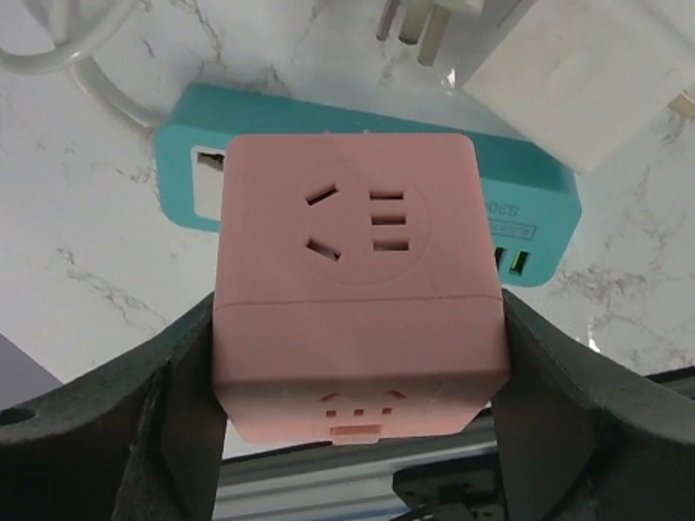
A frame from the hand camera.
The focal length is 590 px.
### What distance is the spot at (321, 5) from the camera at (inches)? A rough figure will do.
8

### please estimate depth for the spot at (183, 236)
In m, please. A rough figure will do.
0.29

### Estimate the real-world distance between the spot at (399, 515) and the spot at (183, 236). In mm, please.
266

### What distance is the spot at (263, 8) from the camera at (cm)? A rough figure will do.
21

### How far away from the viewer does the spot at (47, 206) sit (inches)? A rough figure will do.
11

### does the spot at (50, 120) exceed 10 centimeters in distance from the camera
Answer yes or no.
Yes

